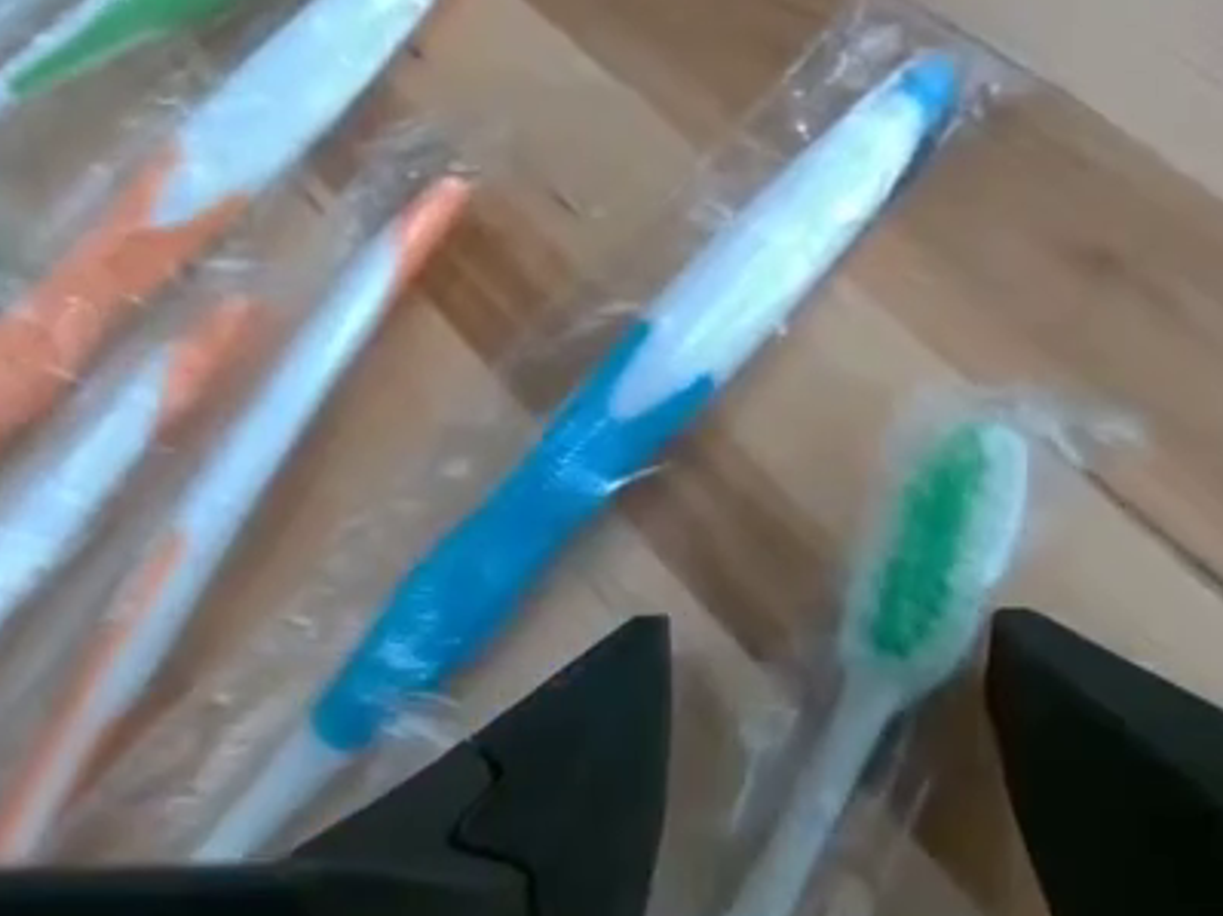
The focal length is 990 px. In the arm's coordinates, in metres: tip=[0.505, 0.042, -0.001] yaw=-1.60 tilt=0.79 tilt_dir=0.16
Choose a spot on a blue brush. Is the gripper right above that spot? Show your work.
Blue brush: pixel (602, 436)
Spot straight below the gripper: (849, 644)
Error right in the picture ≈ -0.029 m
Error up in the picture ≈ 0.026 m
Picture right, in the arm's axes = (cos(yaw), sin(yaw)) = (cos(-1.60), sin(-1.60)) = (-0.029, -1.000)
Picture up, in the arm's axes = (-sin(yaw), cos(yaw)) = (1.000, -0.029)
Move = error right · picture right + error up · picture up = -0.029 · (-0.029, -1.000) + 0.026 · (1.000, -0.029) = (0.027, 0.028) m
New position = tip + move = (0.505, 0.042) + (0.027, 0.028) = (0.532, 0.070) m
Length of the move = √(0.027² + 0.028²) = 0.039 m
Lined up (within 0.02 m)? 0.039 ≥ 0.02, so no
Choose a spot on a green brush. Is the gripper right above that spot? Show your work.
Green brush: pixel (884, 638)
Spot straight below the gripper: (849, 644)
Error right in the picture ≈ 0.004 m
Error up in the picture ≈ 0.000 m
Picture right, in the arm's axes = (cos(yaw), sin(yaw)) = (cos(-1.60), sin(-1.60)) = (-0.029, -1.000)
Picture up, in the arm's axes = (-sin(yaw), cos(yaw)) = (1.000, -0.029)
Move = error right · picture right + error up · picture up = 0.004 · (-0.029, -1.000) + 0.000 · (1.000, -0.029) = (0.000, -0.004) m
New position = tip + move = (0.505, 0.042) + (0.000, -0.004) = (0.505, 0.038) m
Length of the move = √(0.000² + (-0.004)²) = 0.004 m
Lined up (within 0.02 m)? 0.004 < 0.02, so yes
